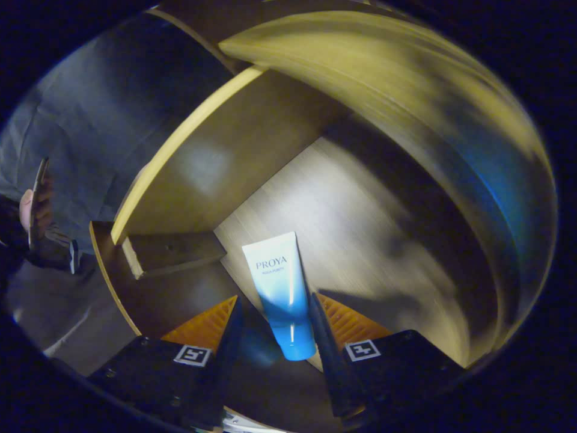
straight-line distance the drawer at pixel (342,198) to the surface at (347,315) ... 102 mm
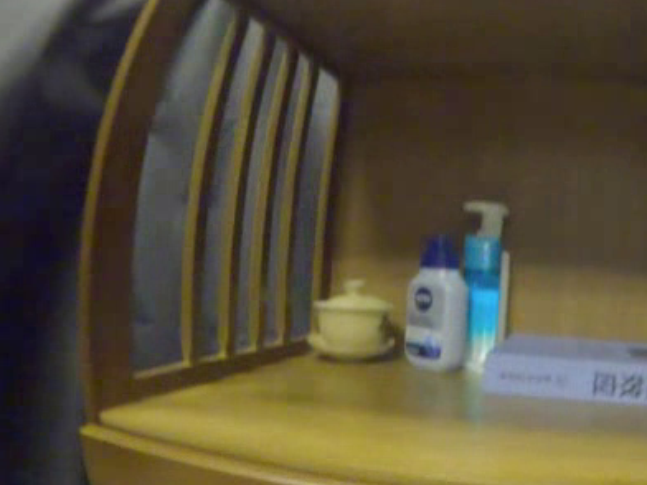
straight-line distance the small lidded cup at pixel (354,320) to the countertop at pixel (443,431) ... 236 mm
